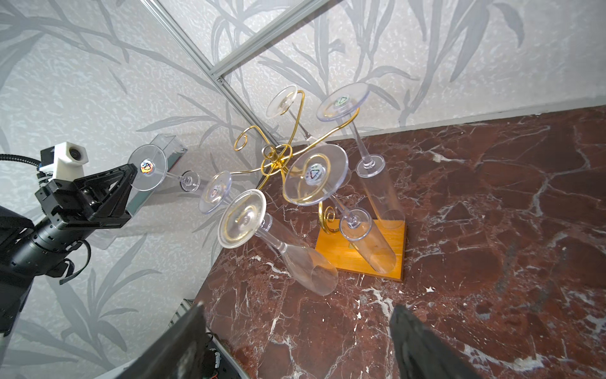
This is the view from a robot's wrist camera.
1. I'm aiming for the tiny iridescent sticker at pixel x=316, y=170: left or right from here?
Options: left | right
right
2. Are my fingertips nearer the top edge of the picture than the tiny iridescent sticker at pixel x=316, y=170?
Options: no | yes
no
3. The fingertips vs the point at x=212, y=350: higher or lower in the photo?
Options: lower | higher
higher
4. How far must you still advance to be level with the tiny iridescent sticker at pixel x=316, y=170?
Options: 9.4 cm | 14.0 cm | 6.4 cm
14.0 cm
